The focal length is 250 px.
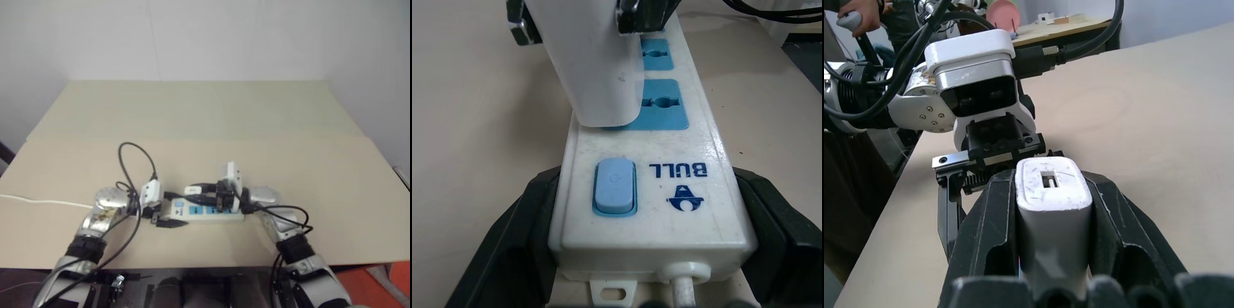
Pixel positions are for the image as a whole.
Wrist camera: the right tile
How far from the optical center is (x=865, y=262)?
193 millimetres

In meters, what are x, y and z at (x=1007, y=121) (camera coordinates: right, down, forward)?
(-0.013, -0.022, 0.173)

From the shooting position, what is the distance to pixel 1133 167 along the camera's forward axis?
0.759 ft

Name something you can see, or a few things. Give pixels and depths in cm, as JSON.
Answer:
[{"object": "white charger", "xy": [1050, 211], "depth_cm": 6.7}]

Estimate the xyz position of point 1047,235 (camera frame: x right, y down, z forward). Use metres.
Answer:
(0.006, 0.023, 0.070)

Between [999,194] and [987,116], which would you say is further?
[987,116]

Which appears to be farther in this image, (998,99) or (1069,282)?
(998,99)

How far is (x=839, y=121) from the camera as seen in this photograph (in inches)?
9.16

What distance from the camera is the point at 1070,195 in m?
0.072

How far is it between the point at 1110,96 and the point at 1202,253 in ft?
0.970

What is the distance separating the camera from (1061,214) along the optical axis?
0.220 ft

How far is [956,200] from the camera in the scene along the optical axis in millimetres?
154

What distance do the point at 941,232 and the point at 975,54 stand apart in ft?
0.314

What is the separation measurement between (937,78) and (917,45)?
30mm

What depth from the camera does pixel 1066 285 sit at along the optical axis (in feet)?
0.249

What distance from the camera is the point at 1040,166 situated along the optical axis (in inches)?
3.41

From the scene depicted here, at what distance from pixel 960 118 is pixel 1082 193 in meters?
0.122

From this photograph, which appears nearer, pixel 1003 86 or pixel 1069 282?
pixel 1069 282
